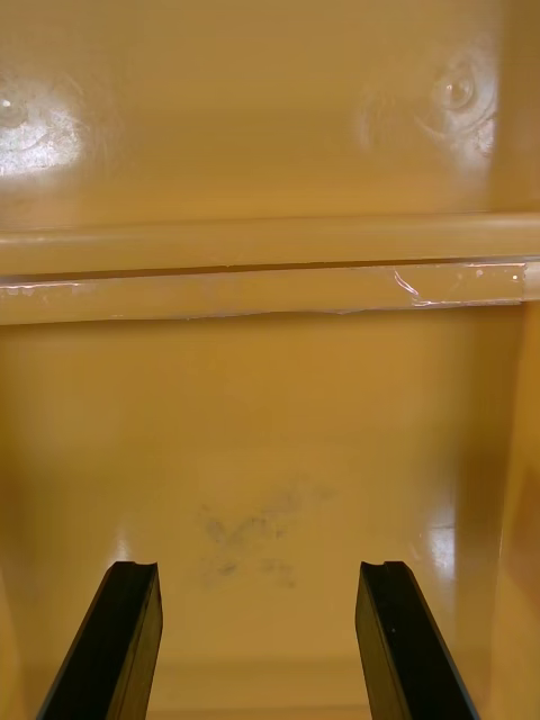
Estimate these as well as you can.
closest to lens, the point at [161, 457] or the point at [47, 302]:
The point at [47, 302]
closest to lens, the point at [387, 218] or the point at [185, 395]:
The point at [387, 218]
closest to lens, the point at [428, 389] or the point at [168, 51]:
The point at [168, 51]
dist the point at [428, 389] to the point at [168, 51]:
207 mm
distance camera to the point at [369, 464]:
248 mm
line length the point at [161, 457] to the point at [369, 464]:
116 mm
true distance the point at [387, 218] to the point at [47, 302]:
126 mm
